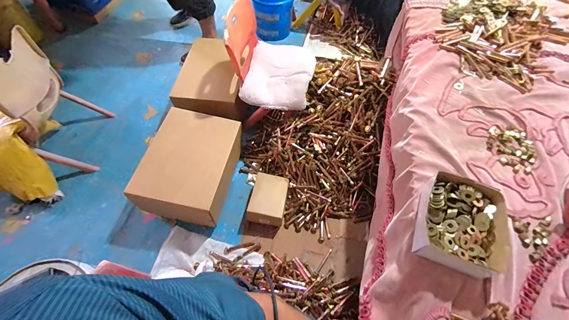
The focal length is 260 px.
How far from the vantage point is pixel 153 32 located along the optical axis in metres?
1.585

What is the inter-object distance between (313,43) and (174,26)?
87.0 cm

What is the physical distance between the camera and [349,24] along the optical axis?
157.4 cm

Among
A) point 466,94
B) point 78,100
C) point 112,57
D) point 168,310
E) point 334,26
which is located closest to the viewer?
point 168,310

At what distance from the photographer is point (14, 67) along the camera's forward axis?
31.90 inches

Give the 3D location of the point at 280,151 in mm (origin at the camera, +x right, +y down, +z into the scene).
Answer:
(-17, -34, 1072)

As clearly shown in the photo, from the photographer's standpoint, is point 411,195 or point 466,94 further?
point 466,94

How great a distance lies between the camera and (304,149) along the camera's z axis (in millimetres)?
1057

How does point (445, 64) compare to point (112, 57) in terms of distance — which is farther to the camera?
point (112, 57)

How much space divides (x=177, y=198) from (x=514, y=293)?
885 millimetres

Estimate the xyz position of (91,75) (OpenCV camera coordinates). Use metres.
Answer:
(-1.017, -0.443, 1.365)

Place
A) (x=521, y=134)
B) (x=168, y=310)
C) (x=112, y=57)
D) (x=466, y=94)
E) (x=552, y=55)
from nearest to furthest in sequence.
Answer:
1. (x=168, y=310)
2. (x=521, y=134)
3. (x=466, y=94)
4. (x=552, y=55)
5. (x=112, y=57)

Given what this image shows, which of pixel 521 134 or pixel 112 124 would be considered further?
pixel 112 124

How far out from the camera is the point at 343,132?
40.21 inches

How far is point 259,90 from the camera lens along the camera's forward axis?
1.027 metres

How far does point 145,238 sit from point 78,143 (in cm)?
62.0

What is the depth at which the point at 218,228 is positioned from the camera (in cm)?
100.5

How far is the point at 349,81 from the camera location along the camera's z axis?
39.25 inches

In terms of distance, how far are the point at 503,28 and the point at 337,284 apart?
0.986 m

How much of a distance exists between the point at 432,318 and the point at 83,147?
1.455 meters

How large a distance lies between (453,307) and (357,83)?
757mm

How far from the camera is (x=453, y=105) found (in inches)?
28.27

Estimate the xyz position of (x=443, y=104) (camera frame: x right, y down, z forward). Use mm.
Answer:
(441, -154, 718)
